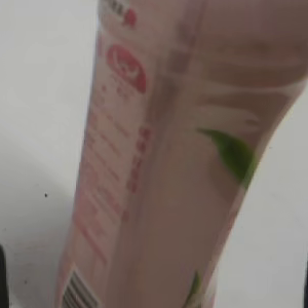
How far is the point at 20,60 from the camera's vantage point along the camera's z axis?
363 mm

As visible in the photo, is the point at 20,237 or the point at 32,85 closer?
the point at 20,237

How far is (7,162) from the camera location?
0.283 metres

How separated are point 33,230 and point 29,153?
5.6cm

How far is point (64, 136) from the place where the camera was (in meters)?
0.309

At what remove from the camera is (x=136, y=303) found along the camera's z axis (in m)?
0.171

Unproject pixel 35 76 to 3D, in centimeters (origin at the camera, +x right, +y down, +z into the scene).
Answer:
(-8.4, -5.5, 35.2)

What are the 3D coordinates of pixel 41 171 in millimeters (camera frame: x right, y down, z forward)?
(-63, 10, 282)

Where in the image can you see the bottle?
(192, 136)

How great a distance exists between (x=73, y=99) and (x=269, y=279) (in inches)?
6.86

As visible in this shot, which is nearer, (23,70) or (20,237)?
(20,237)

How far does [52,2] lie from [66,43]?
6.7cm

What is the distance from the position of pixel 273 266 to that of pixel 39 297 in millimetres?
115

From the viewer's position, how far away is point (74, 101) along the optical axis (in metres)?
0.340

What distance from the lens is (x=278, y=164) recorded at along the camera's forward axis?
31.9 centimetres

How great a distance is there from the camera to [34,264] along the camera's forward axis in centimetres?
24.0

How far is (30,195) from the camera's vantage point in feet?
0.881
